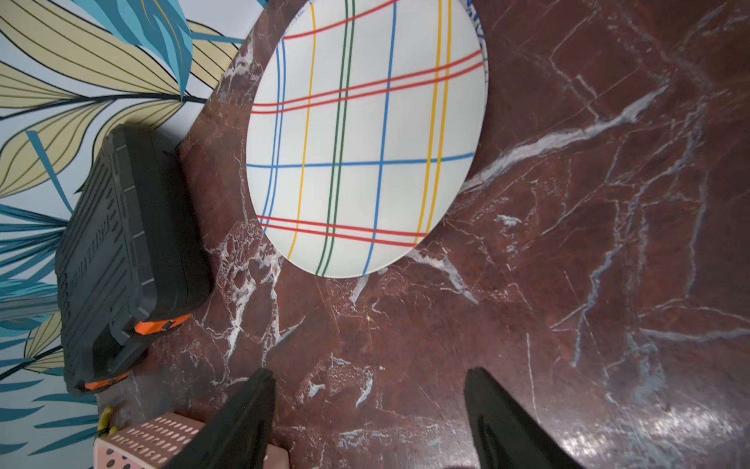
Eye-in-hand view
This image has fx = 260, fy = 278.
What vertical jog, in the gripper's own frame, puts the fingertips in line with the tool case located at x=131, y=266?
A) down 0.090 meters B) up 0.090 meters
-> A)
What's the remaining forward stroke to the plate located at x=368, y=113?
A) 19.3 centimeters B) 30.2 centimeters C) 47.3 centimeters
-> A)
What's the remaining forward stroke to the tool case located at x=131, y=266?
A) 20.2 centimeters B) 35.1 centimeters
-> A)
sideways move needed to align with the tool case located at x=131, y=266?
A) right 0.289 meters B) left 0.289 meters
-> B)
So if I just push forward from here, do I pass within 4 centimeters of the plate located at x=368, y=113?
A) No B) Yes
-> A)
